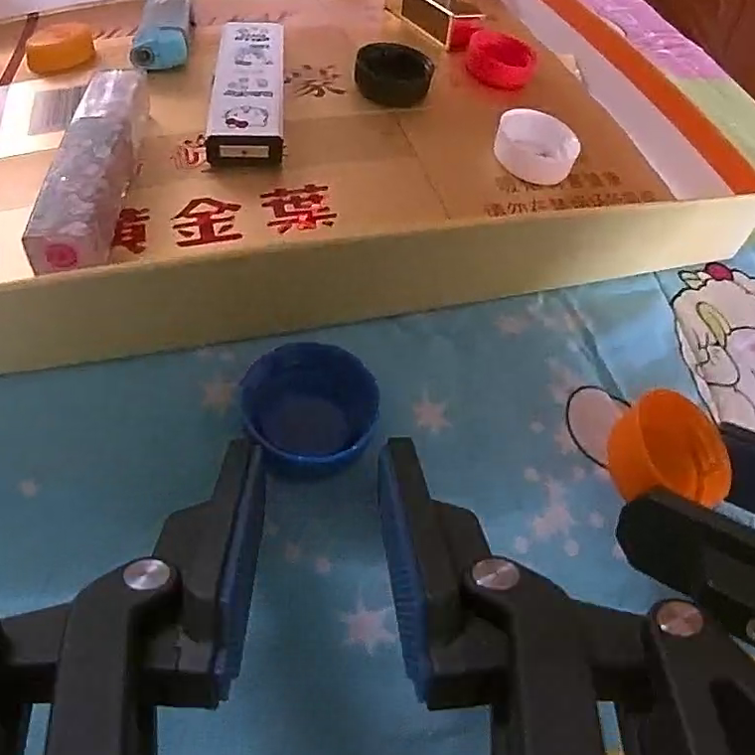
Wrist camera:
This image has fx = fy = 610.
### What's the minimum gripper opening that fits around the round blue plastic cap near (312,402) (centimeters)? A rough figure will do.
3 centimeters

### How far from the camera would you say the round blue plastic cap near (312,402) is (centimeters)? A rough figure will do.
14 centimeters

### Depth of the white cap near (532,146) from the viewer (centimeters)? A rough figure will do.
21 centimeters

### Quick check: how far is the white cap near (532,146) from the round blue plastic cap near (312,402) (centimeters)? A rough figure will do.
13 centimeters

